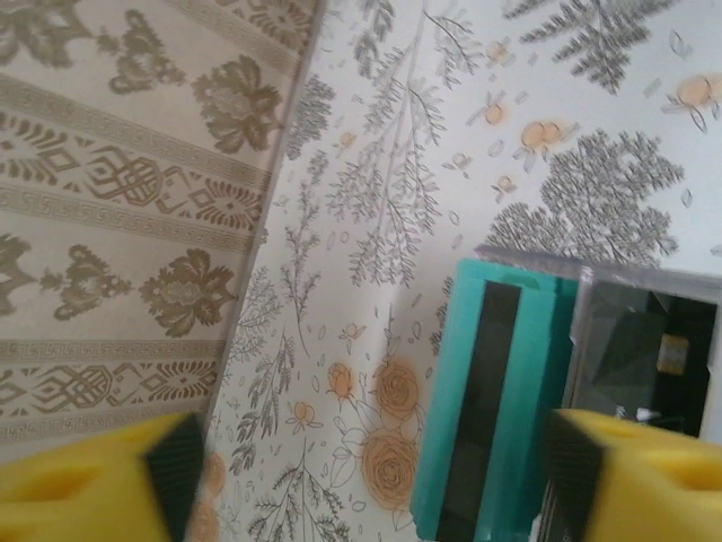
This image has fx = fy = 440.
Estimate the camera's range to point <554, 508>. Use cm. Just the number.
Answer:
12.8
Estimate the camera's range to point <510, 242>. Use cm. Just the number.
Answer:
20.3
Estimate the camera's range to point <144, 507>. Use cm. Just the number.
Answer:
7.3
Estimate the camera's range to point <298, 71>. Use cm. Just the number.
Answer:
33.9
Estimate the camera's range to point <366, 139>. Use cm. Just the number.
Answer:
26.6
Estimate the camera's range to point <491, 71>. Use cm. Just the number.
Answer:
21.9
